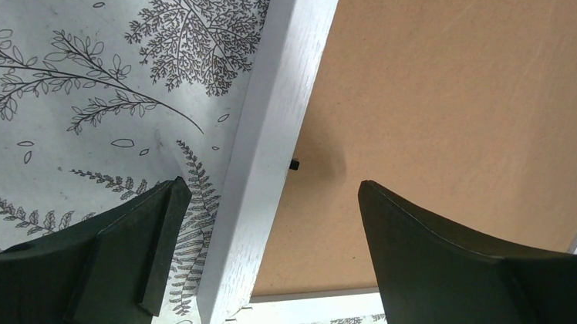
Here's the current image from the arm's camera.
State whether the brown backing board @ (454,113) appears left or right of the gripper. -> right
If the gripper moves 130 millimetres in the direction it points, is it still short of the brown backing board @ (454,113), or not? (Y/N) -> N
